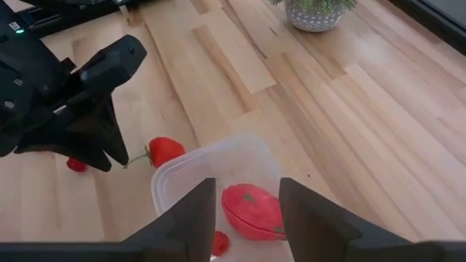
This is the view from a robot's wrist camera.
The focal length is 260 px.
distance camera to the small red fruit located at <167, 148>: 302 mm.
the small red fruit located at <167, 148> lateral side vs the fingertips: Left.
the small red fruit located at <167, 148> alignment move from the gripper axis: Left by 82 mm, down by 57 mm.
